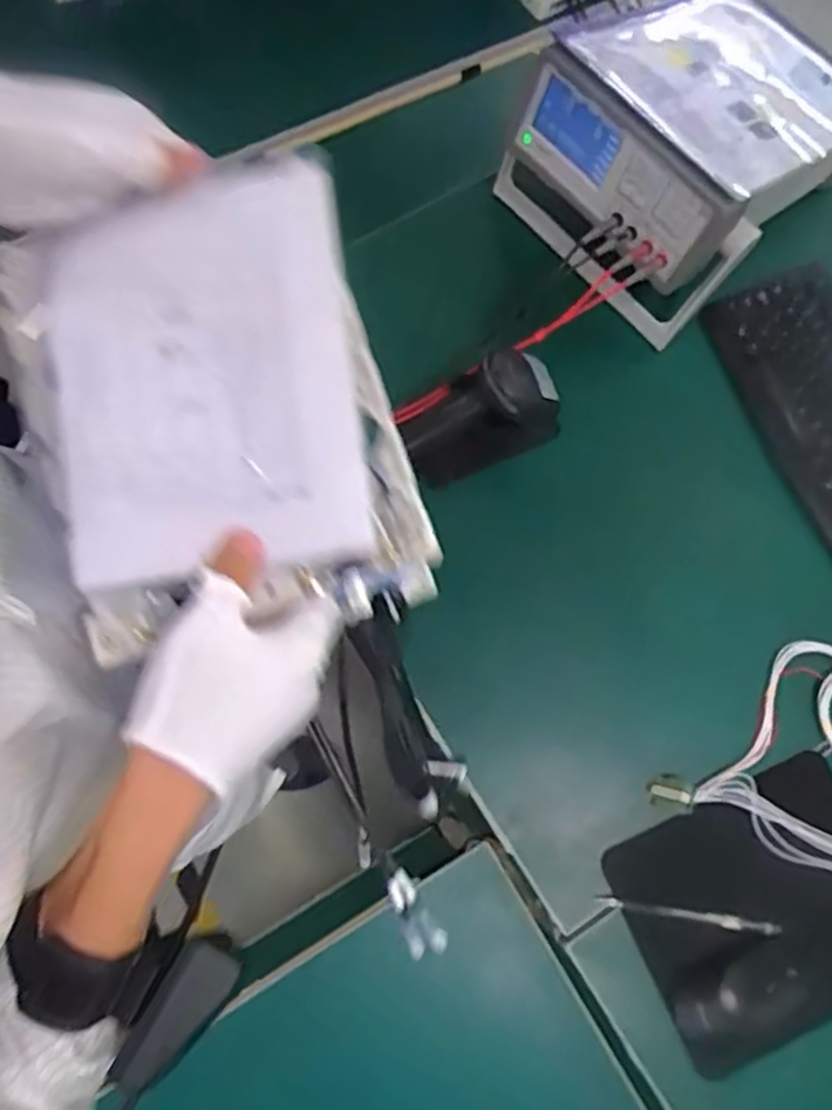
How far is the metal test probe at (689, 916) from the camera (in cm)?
66.8
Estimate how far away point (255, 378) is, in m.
0.368
